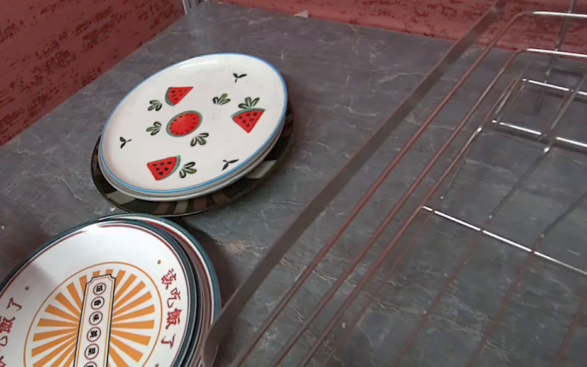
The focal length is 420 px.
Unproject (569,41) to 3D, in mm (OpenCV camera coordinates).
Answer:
(262, -132, 525)

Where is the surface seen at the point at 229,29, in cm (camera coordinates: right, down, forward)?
(-10.2, -22.2, 65.6)

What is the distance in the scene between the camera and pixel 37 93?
23.25 inches

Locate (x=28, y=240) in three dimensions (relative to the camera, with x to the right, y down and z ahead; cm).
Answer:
(-28.0, 5.7, 39.5)

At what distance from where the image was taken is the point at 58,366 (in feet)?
0.909

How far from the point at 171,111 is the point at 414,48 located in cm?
28.9

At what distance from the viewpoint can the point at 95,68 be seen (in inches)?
26.24

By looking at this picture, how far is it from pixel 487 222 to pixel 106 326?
30.0 centimetres

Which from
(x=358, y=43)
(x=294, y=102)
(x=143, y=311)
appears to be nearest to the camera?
(x=143, y=311)

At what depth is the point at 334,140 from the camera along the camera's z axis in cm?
45.8

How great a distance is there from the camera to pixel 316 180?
16.60 inches

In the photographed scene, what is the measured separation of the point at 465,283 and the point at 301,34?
15.25 inches

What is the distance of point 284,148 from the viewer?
0.414 meters

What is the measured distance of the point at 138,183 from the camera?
1.305ft

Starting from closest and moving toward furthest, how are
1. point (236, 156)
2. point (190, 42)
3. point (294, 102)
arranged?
point (236, 156)
point (294, 102)
point (190, 42)

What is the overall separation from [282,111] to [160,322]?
0.712 feet

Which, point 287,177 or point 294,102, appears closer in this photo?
point 287,177

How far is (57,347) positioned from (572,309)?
13.73 inches

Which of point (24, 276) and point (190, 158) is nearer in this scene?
point (24, 276)

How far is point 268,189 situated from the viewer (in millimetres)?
418

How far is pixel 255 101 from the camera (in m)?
0.457

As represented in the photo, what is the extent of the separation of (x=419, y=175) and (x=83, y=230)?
30.0 centimetres

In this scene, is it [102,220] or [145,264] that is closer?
[145,264]
